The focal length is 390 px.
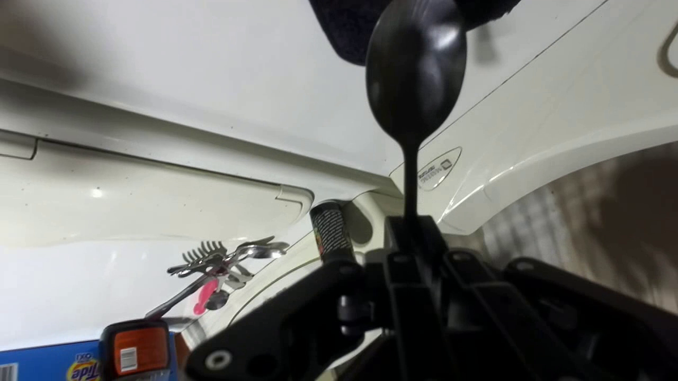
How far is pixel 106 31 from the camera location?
0.216 m

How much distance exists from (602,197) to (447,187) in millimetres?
360

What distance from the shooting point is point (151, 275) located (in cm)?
49.5

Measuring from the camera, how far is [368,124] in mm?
366

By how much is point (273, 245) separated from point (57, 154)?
28.9cm

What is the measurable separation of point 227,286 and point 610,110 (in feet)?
1.751

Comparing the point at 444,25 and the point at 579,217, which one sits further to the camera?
the point at 579,217

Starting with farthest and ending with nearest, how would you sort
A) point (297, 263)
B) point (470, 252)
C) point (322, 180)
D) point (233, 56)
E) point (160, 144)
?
point (297, 263)
point (322, 180)
point (160, 144)
point (233, 56)
point (470, 252)

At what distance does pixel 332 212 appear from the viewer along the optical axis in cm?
46.4

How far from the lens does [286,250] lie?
1.804ft

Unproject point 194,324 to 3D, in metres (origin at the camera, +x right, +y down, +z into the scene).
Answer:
(-0.267, 0.238, 0.707)

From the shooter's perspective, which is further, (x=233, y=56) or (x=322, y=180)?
(x=322, y=180)

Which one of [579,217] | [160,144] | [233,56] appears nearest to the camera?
[233,56]

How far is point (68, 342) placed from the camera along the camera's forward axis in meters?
0.606

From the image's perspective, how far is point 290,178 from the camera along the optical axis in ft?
1.325

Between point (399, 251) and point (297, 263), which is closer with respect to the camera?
point (399, 251)

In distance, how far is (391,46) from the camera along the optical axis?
0.144m

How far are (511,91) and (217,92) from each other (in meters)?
0.265

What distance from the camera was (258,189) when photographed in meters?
0.389

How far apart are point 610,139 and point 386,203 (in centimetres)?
24.4

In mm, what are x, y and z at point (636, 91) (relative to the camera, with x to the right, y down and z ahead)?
(245, -85, 323)

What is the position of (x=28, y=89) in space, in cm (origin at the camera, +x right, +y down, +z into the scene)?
(-18.6, -6.2, 23.1)

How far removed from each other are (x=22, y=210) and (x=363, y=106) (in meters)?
0.279
